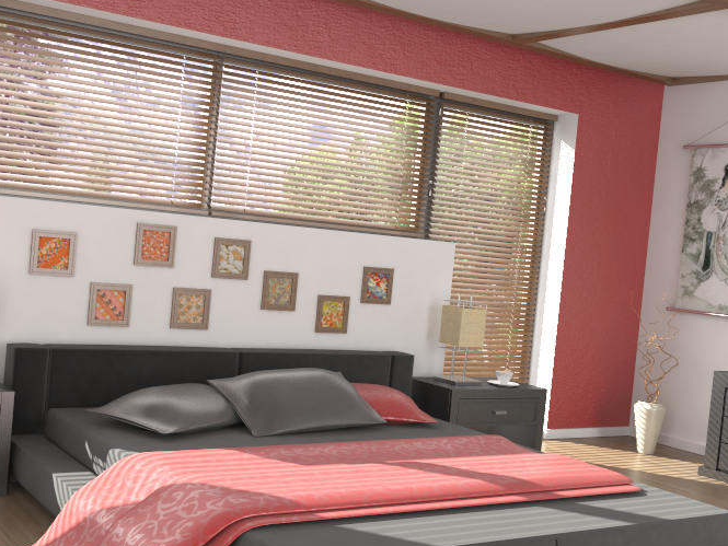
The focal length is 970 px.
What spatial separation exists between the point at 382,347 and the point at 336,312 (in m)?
0.38

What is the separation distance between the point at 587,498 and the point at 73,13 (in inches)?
124

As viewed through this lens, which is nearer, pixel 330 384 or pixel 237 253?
pixel 330 384

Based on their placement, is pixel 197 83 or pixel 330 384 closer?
pixel 330 384

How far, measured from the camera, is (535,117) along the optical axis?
20.8 feet

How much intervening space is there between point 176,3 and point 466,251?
2.39 metres

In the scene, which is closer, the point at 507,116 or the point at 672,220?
the point at 507,116

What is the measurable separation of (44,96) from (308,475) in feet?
7.88

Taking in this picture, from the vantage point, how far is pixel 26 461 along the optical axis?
377cm

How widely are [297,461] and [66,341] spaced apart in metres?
1.48

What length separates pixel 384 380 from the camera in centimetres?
519

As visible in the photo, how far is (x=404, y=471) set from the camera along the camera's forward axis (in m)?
3.38

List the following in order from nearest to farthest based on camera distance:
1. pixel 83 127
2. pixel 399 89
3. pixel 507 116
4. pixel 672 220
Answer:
pixel 83 127 → pixel 399 89 → pixel 507 116 → pixel 672 220

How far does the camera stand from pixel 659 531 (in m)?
3.23

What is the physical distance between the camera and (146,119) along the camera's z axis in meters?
4.82

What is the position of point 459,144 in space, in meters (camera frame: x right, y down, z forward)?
(0.59, -0.79, 6.04)

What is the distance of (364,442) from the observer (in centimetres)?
385

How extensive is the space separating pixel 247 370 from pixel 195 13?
1.76 meters

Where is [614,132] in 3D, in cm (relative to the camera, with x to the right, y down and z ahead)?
(165, -93, 648)

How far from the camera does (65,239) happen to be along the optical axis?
4.33 meters

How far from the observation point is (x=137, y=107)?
4760 millimetres

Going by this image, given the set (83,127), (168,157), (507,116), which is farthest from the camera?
(507,116)

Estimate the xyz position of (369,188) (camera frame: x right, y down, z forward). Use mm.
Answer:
(30, -485, 5596)
